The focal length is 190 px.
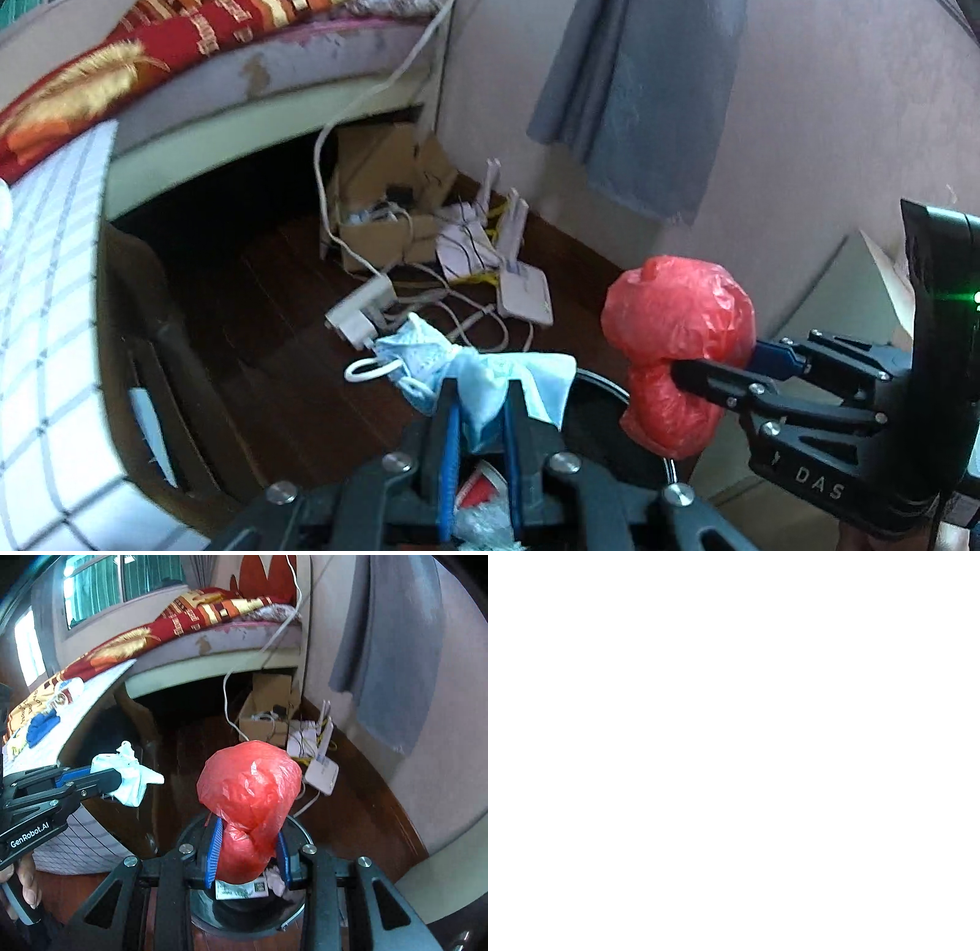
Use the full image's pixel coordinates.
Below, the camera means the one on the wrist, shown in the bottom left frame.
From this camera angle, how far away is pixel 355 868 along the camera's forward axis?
0.206 feet

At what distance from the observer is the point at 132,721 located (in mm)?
603

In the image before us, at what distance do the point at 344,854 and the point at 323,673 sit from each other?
0.720 metres

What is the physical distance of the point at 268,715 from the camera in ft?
2.758

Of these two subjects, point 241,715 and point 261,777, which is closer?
point 261,777

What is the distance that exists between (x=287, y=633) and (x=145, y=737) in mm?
746

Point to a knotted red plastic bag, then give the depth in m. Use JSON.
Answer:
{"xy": [249, 787], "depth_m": 0.099}

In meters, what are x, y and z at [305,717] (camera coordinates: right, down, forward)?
(0.304, -0.246, 0.908)

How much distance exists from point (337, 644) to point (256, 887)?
0.857m

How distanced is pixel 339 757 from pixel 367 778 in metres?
0.158

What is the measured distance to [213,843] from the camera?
0.085m

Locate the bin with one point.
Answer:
(300, 835)

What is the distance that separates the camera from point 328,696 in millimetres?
736

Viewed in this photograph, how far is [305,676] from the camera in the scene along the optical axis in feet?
2.814

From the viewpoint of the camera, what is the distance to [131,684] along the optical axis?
601 mm

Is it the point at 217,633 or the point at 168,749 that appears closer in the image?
the point at 217,633

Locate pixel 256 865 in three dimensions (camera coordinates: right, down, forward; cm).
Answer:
(0.7, 6.4, 10.8)

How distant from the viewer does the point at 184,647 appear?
0.576 meters

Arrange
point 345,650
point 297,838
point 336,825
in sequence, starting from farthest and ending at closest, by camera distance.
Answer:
point 336,825
point 345,650
point 297,838
